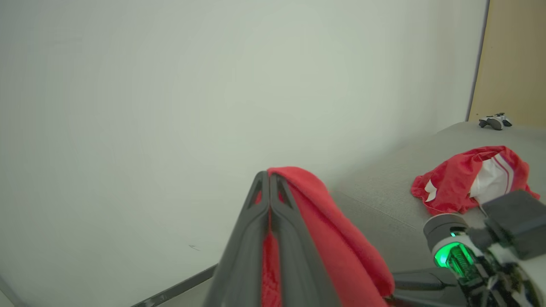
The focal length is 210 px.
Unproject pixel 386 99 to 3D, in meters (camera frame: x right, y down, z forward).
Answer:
(0.613, -0.352, 1.100)

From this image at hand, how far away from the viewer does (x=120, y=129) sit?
0.567 metres

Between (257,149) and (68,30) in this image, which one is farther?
(257,149)

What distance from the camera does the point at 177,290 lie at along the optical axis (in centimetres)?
77.3

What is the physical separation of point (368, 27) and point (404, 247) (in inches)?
35.40

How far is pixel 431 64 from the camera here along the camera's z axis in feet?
4.039

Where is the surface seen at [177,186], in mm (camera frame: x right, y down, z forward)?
(-324, 75, 687)

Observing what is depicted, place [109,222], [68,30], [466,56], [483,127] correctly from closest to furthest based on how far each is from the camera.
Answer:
[68,30] → [109,222] → [483,127] → [466,56]

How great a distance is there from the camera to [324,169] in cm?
102.0

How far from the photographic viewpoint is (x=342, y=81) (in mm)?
904

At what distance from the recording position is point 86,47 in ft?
1.545

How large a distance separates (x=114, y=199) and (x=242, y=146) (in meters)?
0.431

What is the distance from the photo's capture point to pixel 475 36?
1417 mm

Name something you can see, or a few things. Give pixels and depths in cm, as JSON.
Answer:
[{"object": "game controller", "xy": [495, 121], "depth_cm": 89.1}]

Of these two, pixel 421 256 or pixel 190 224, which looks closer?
pixel 421 256

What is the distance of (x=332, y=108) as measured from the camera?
0.925 m

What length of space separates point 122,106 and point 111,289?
0.599 m

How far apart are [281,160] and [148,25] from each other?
0.617 metres
